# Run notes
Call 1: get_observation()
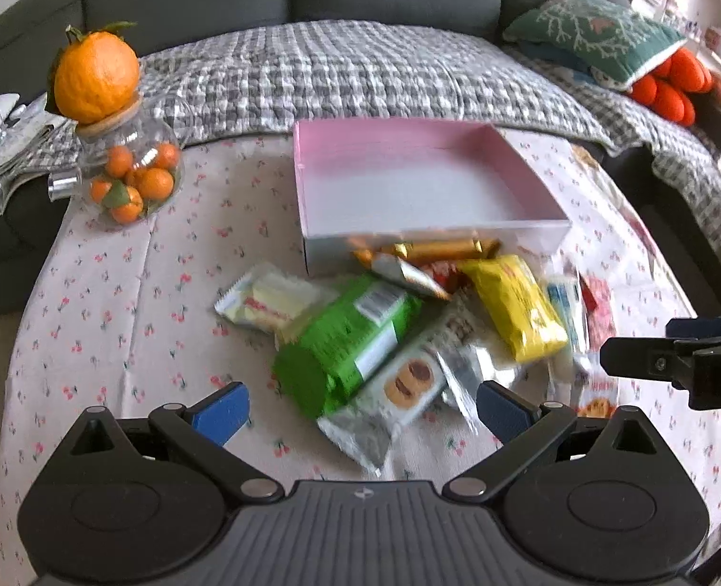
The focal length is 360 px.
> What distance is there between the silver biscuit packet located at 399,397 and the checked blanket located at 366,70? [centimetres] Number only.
44.2
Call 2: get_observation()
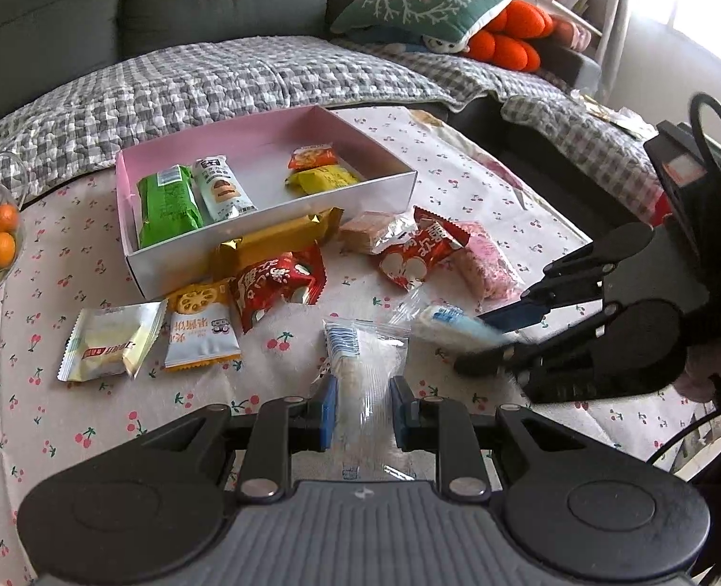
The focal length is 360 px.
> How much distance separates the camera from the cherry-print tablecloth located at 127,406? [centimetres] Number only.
18.0
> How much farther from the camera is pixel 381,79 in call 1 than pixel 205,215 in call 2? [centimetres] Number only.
15.0
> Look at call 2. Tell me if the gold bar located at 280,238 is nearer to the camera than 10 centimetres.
No
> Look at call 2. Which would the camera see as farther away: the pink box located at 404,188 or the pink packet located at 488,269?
pink box
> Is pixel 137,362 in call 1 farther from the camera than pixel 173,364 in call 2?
Yes
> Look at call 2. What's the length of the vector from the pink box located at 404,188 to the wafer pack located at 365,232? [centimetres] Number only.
7.9
